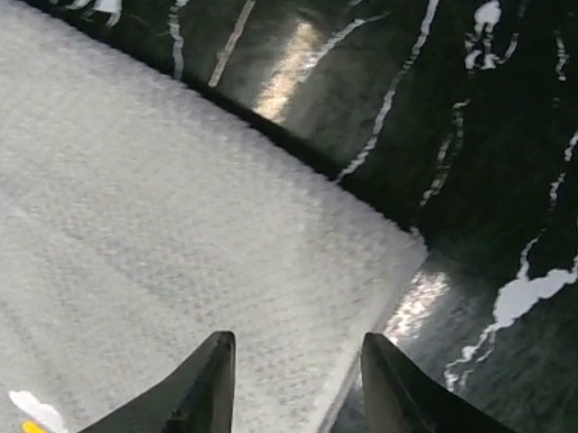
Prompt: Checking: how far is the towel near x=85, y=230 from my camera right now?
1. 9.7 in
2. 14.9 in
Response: 1.

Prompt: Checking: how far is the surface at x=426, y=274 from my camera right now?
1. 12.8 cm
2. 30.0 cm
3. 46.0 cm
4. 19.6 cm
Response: 4.

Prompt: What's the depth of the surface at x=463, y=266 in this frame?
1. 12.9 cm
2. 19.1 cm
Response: 2.

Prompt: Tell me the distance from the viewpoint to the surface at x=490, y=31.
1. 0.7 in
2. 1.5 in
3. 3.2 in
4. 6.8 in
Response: 4.

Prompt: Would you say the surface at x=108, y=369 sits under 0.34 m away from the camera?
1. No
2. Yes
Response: 2.

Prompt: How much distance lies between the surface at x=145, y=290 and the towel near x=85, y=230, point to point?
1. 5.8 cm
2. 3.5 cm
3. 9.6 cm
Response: 2.

